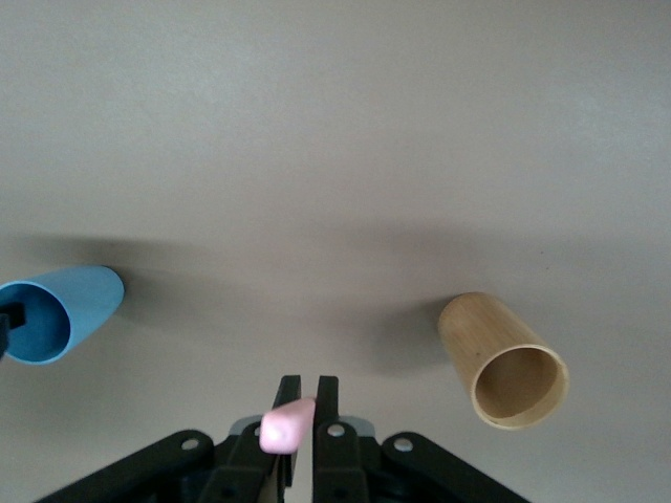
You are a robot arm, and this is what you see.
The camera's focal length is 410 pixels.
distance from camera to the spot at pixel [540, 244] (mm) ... 431
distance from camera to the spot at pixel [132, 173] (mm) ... 417
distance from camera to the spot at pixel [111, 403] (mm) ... 485
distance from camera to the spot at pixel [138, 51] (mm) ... 388
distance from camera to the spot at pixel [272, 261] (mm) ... 439
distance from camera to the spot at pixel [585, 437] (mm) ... 491
